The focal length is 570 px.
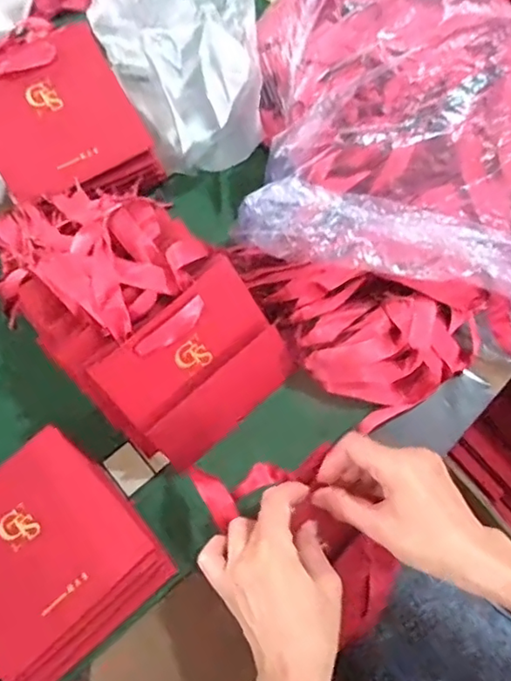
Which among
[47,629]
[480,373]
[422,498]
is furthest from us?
[480,373]

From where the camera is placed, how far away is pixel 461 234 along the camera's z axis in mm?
454

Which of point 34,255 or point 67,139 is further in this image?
point 67,139

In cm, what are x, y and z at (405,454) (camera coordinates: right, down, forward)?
(10.5, 8.0, 39.2)

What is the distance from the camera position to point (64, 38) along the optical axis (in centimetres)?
55.5

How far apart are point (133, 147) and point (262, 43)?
0.155 metres

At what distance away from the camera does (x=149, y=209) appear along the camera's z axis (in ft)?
1.587

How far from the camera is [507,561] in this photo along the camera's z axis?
371 mm

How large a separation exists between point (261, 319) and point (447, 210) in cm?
19.2

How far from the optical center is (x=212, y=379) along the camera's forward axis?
1.570 feet

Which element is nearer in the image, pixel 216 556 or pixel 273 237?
pixel 216 556

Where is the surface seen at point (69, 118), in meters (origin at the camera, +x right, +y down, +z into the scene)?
(-0.175, -0.209, 0.551)

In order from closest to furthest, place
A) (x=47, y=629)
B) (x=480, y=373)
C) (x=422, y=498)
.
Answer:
(x=422, y=498) → (x=47, y=629) → (x=480, y=373)

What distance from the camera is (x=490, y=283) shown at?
0.466 meters

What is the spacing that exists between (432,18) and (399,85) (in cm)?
6.6

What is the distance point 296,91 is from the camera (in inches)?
19.71

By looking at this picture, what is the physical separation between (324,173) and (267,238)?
0.244ft

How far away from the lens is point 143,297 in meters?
0.437

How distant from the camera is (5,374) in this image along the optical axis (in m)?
0.547

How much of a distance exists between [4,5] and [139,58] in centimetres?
19.4

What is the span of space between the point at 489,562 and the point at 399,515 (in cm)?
6.5

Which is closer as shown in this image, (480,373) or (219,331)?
(219,331)

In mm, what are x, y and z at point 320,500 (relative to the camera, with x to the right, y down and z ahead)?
(49, 121, 422)
